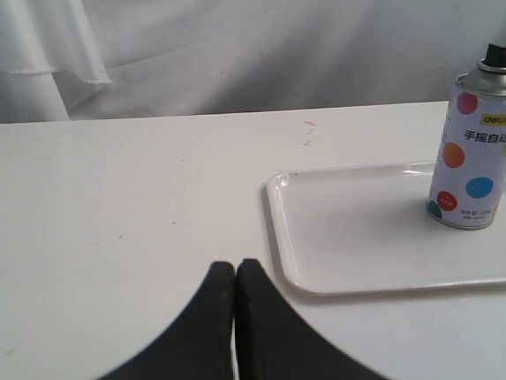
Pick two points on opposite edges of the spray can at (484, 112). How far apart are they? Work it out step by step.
Real span ≈ 16.5 cm
Edges: (459, 228), (500, 46)
Span in pixels = √((500 - 459)² + (228 - 46)²) = 187 px
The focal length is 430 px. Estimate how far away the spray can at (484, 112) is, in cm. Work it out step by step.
Distance from the camera = focal length × real span / span in pixels = 430 × 16.5 / 187 = 37.9 cm
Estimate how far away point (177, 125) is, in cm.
67.6
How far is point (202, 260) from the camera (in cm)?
40.5
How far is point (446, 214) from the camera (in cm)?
42.4
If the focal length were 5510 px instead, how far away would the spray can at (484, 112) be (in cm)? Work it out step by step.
Distance from the camera = focal length × real span / span in pixels = 5510 × 16.5 / 187 = 486.2 cm
